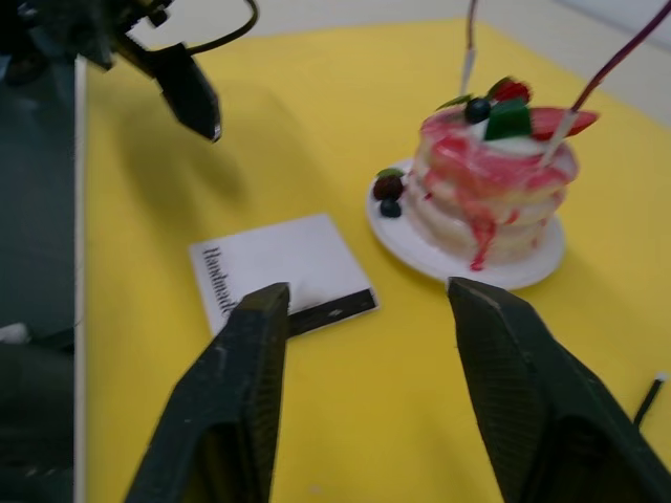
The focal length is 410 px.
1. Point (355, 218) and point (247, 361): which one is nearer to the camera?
Point (247, 361) is nearer.
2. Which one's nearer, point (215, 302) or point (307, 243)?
Point (215, 302) is nearer the lens.
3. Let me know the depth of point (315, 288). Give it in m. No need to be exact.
Roughly 0.21 m.
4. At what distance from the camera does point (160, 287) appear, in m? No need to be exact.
It's roughly 0.21 m from the lens.
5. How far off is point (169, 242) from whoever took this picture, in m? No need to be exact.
The camera is 0.24 m from point (169, 242).
